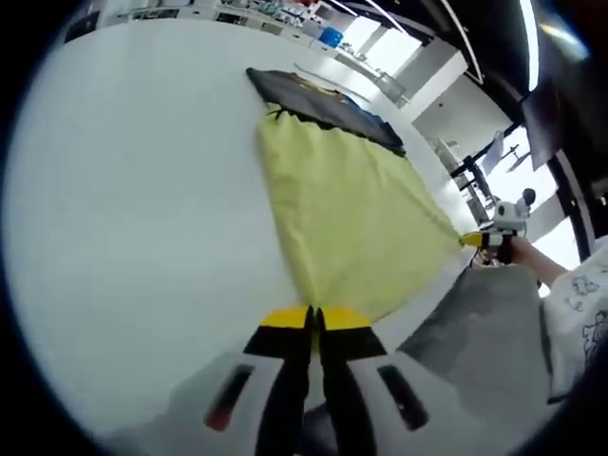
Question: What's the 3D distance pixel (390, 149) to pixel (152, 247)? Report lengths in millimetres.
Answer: That's roughly 411 millimetres.

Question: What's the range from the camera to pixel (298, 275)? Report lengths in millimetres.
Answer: That's 137 millimetres.

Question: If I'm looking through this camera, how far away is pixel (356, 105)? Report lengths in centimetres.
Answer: The camera is 41.3 centimetres from pixel (356, 105).

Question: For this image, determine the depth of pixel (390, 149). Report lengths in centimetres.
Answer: Around 36.9 centimetres.

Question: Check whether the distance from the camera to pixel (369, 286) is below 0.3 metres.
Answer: Yes

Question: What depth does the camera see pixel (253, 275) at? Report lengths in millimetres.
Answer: Pixel (253, 275) sits about 122 millimetres away.

